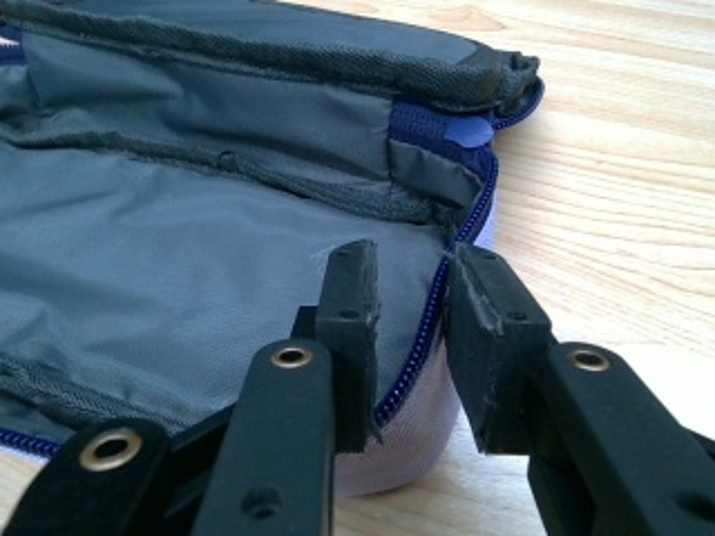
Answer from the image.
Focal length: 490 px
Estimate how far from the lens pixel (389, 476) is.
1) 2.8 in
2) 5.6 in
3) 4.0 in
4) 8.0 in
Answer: 3
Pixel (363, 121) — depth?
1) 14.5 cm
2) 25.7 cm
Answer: 1
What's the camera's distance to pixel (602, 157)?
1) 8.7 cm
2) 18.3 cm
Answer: 2
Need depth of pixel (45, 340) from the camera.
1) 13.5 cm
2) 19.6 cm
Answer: 1
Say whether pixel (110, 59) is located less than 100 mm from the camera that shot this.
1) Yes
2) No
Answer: 2
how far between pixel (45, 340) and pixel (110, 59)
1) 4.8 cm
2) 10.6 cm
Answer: 2
